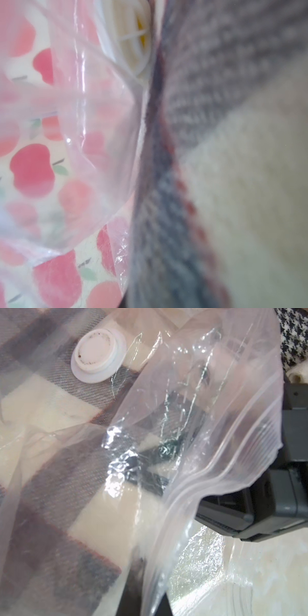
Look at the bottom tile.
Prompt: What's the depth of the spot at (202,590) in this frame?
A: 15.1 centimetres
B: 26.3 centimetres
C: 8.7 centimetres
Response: B

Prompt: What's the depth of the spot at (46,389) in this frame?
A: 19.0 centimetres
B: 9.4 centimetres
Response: A

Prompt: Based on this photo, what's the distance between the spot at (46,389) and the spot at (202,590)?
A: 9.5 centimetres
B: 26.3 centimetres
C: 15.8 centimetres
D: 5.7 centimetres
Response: B

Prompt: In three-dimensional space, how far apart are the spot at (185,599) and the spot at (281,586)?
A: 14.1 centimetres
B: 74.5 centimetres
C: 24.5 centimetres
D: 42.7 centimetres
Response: A

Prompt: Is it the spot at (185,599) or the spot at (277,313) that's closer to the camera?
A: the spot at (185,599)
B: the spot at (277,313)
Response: A

